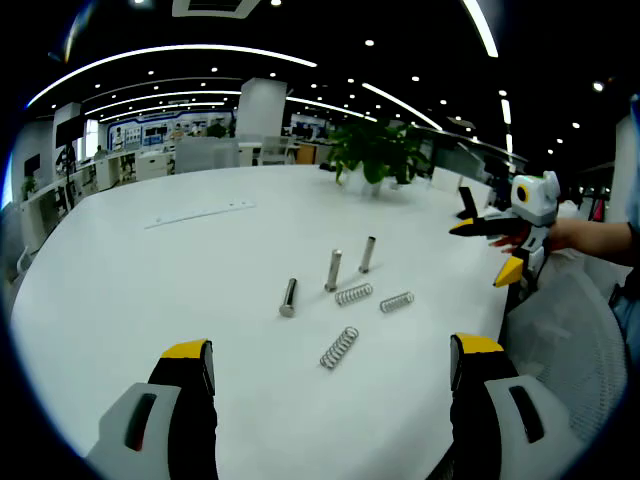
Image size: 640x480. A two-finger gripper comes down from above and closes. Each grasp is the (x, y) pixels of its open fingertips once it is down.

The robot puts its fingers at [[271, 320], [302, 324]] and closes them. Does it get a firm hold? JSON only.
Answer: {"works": false, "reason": "misses"}

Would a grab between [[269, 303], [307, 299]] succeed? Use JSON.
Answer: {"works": true}

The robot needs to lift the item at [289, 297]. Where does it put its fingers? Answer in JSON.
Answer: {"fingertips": [[277, 296], [302, 298]]}

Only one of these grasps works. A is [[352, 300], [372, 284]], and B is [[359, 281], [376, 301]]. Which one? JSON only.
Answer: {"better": "B", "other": "slips"}

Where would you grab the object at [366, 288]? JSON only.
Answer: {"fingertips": [[353, 281], [374, 303]]}

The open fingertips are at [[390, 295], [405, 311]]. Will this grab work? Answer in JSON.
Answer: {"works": true}

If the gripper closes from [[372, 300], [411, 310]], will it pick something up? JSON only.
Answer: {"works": false, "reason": "slips"}

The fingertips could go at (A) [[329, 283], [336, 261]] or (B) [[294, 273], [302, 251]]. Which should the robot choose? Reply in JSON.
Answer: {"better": "A", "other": "misses"}

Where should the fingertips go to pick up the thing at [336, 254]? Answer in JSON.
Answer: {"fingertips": [[323, 270], [343, 273]]}

